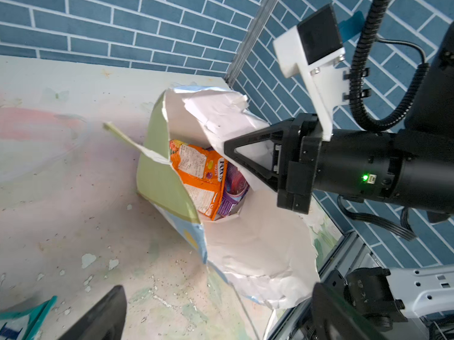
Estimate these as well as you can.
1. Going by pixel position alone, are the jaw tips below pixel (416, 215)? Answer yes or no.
Yes.
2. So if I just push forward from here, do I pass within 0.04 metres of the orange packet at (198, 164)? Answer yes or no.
No
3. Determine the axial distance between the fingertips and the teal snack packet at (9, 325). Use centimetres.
About 5.2 centimetres along the axis.
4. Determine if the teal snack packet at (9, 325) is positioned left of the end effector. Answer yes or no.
Yes
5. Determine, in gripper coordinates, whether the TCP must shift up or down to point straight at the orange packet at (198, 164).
Move down.
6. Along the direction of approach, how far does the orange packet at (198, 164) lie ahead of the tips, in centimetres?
28.5 centimetres ahead.
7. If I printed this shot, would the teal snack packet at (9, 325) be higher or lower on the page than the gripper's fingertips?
In the shot, the teal snack packet at (9, 325) appears lower than the gripper's fingertips.
